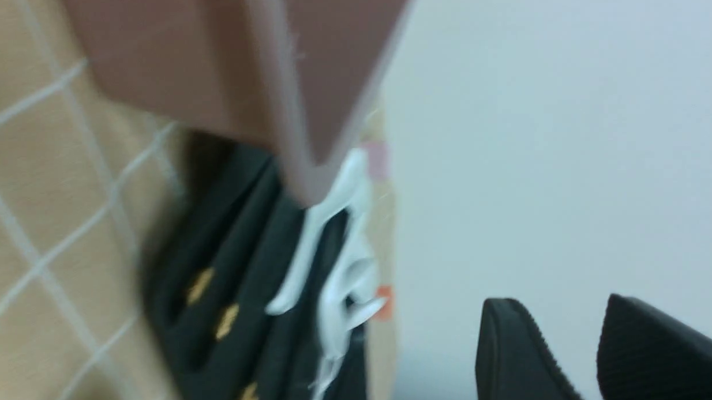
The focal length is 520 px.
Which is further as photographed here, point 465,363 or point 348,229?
point 465,363

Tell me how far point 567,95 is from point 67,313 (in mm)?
557

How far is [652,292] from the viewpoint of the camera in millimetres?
720

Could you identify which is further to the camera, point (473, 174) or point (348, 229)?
point (473, 174)

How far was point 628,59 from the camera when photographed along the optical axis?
564 mm

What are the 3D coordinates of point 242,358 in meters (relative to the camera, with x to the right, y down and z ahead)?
(-0.074, 0.103, 0.338)

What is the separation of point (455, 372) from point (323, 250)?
0.556 metres

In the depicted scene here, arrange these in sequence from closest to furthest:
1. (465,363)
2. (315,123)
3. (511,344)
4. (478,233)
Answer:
(511,344) → (315,123) → (478,233) → (465,363)

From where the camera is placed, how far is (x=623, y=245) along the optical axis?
691mm

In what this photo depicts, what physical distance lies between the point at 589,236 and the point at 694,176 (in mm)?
143

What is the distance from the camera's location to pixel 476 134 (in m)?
0.658

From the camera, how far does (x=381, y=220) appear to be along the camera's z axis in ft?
2.388

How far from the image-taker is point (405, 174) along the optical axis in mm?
721

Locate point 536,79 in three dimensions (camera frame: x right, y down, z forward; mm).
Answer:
(207, -138, 600)

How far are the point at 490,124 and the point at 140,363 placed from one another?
1.658ft

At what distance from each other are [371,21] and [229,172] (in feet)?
0.438

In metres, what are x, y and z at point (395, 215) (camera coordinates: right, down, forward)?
(0.057, 0.022, 0.753)

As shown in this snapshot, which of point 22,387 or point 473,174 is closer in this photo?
point 22,387

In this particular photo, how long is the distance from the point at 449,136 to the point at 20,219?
549 mm

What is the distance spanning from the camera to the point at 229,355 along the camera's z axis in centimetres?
31.9

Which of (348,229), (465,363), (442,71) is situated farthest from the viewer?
(465,363)

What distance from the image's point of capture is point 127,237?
0.787 feet

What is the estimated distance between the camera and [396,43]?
1.097 ft
